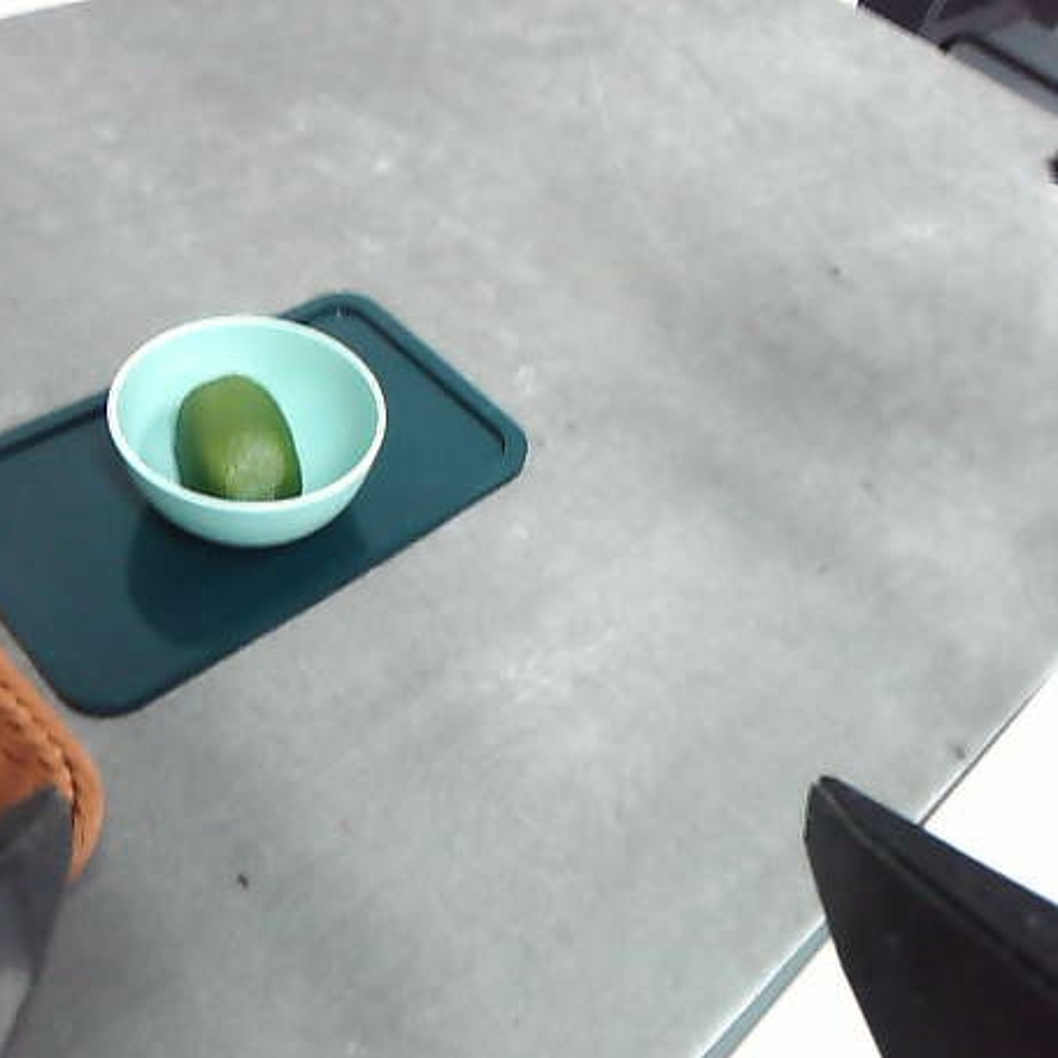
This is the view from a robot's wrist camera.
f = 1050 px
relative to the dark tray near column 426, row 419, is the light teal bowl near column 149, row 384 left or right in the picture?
left

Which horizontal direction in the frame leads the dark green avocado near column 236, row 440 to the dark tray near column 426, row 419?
right

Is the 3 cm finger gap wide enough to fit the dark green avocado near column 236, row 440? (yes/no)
No

